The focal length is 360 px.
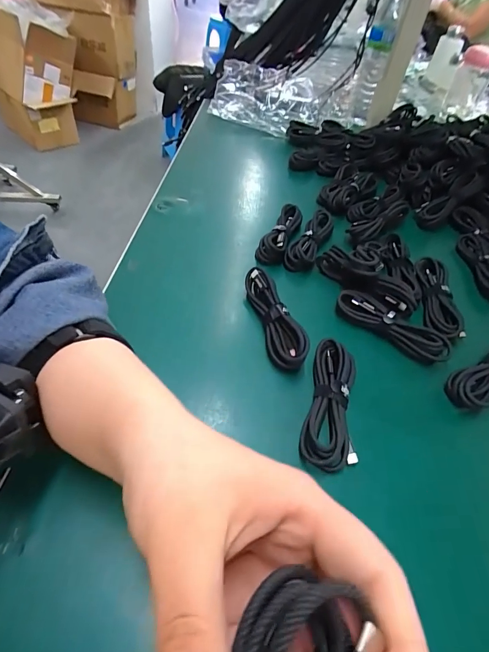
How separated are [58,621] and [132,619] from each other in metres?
0.04

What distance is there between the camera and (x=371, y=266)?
353 mm

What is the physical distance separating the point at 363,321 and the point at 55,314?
0.898ft

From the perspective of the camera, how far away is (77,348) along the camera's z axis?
0.21 m

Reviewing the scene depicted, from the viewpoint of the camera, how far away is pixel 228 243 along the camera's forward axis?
44.2 centimetres

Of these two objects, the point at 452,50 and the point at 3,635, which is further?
the point at 452,50

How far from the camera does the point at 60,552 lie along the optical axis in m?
0.22

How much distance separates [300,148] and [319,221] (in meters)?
0.23

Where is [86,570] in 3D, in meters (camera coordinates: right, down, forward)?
(-0.096, 0.149, 0.219)

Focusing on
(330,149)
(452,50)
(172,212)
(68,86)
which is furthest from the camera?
(68,86)

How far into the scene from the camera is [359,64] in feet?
2.32

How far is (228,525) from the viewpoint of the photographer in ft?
0.39

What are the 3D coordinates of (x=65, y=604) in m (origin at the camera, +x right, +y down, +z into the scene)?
(-0.104, 0.162, 0.209)

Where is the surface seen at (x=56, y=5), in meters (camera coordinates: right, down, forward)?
(-0.970, -1.652, 1.854)

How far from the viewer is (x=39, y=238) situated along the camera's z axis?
26.1cm

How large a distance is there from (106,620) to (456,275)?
53.4 cm

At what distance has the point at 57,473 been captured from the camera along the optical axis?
0.23 m

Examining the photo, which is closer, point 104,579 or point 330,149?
point 104,579

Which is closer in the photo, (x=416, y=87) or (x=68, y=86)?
(x=416, y=87)

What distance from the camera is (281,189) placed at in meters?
0.59

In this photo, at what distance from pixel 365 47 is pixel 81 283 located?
749 mm

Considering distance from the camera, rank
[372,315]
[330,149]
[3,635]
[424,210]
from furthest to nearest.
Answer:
[330,149]
[424,210]
[372,315]
[3,635]

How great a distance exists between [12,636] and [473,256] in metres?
0.56
